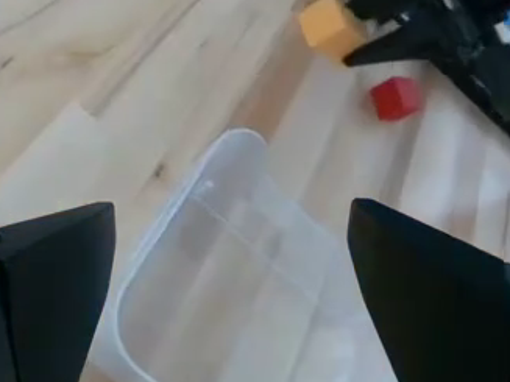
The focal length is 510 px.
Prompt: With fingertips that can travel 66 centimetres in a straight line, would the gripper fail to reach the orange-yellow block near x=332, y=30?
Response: no

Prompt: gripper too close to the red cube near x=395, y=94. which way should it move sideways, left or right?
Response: left

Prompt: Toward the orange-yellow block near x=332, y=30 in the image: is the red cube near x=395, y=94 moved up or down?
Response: up

